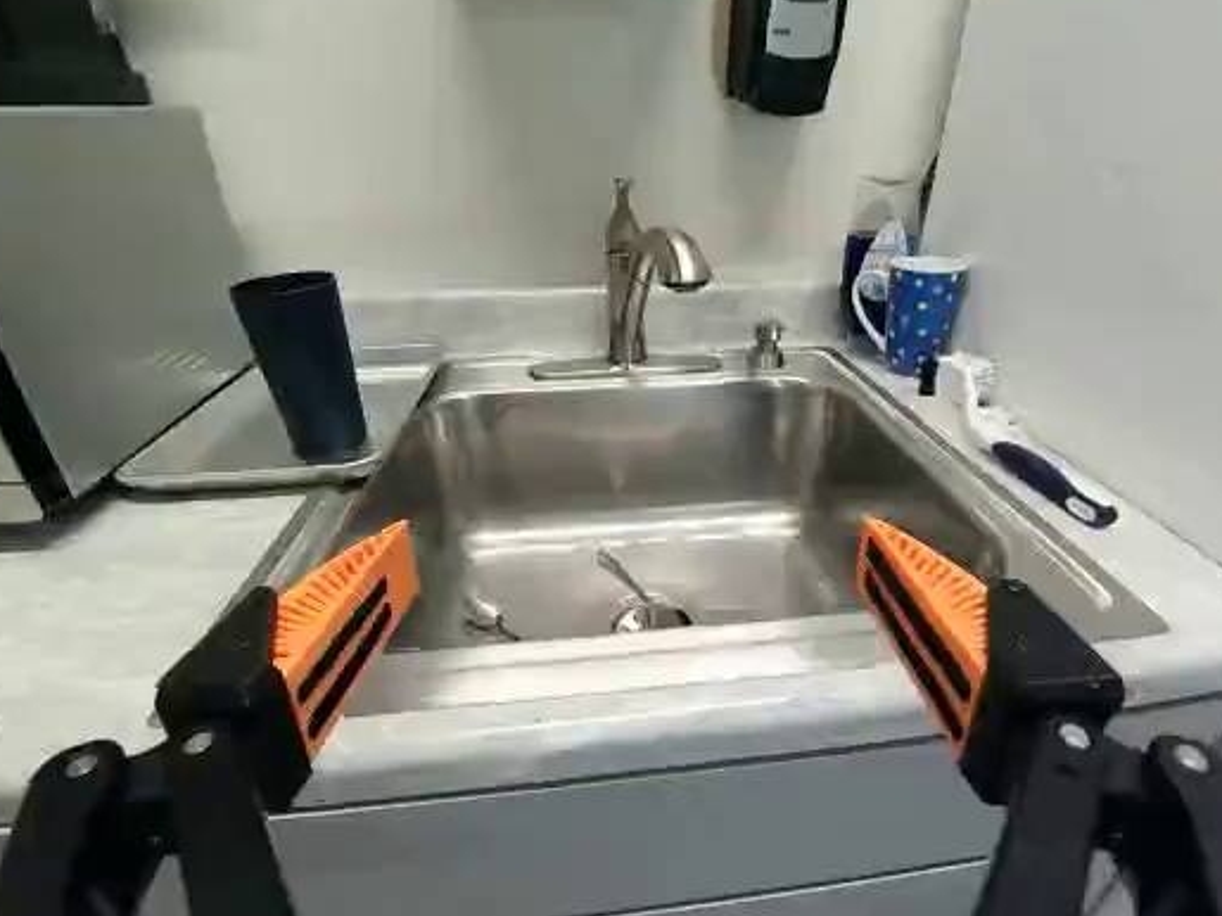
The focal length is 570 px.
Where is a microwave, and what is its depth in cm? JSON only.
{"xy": [48, 259], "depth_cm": 42.5}
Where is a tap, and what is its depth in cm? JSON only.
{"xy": [665, 255], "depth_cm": 52.6}
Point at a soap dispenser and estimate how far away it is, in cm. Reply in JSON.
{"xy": [618, 276], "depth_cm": 70.1}
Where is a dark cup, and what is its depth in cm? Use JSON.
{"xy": [290, 314], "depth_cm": 49.6}
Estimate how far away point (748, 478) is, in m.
0.77
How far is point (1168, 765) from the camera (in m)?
0.10
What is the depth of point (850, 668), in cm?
34.2
